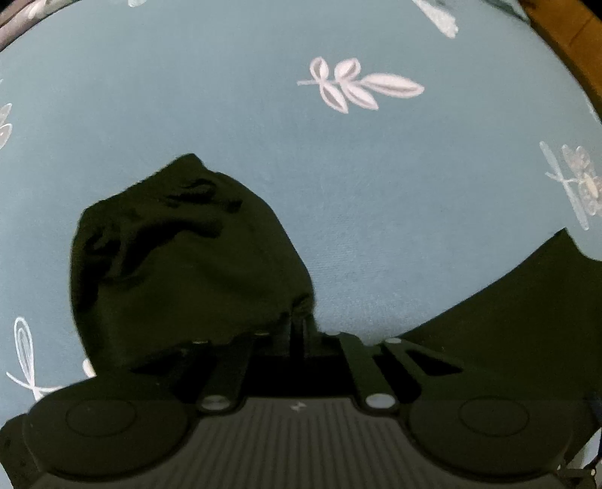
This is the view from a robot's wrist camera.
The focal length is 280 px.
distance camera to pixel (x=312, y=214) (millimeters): 185
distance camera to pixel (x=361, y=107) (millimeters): 212
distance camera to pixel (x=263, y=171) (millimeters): 190
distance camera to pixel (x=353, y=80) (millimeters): 221
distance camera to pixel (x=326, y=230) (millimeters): 183
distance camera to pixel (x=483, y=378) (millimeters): 64
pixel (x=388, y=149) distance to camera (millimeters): 203
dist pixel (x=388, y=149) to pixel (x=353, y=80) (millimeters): 83
